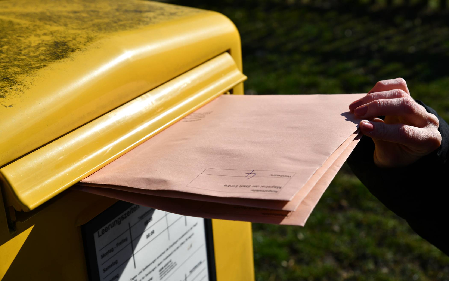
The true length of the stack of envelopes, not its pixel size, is 25.0 centimetres.
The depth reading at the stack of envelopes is 55.1 centimetres.
